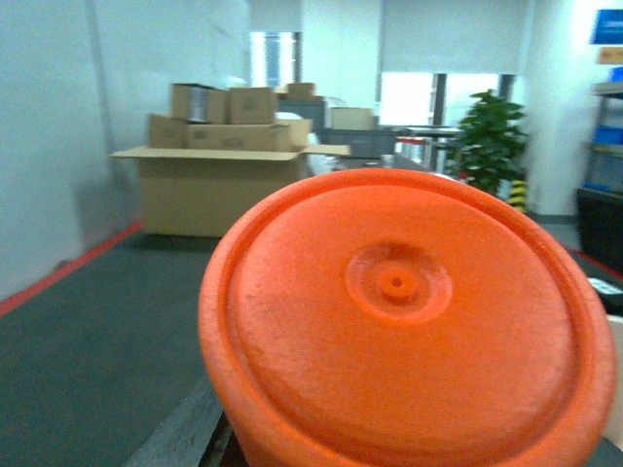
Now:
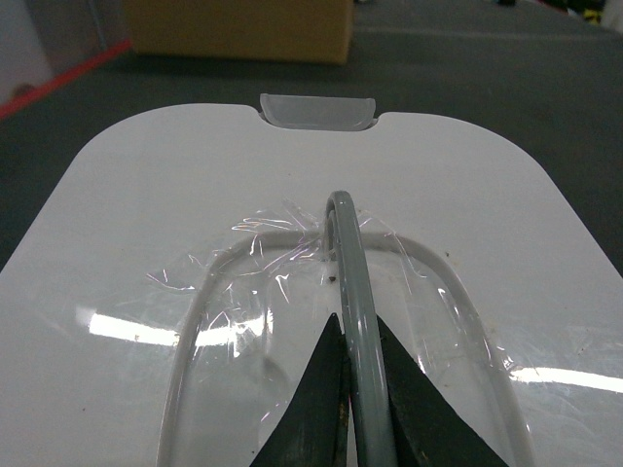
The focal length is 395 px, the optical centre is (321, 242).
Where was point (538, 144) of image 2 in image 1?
hidden
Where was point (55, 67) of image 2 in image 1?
[86, 245]
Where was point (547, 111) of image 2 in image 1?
hidden
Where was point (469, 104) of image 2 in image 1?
hidden
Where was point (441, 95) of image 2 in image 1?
hidden
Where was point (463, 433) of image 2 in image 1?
on the gripper
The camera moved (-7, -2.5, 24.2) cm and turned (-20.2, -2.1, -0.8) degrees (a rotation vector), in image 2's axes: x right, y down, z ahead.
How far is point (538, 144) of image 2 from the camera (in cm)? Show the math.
Match in image 1: hidden, so can't triangulate
Depth ≈ 55.7 cm
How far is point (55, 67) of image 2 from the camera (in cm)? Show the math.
Match in image 1: (86, 245)
Lens distortion: small
Corrected for the turn = (86, 245) rotated by (20.2, 2.1, 0.8) degrees = (92, 98)
Shift in x = 92 - 55 = 37 px
Pixels from centre = 92 - 321 = -229 px
Depth = (focal length × move right - pixels from centre × move ahead) / shift = (395 × (-7) - (-229) × 24.2) / 37 = (-2765 - (-5541.8)) / 37 = 2776.8 / 37 = 75.0 cm
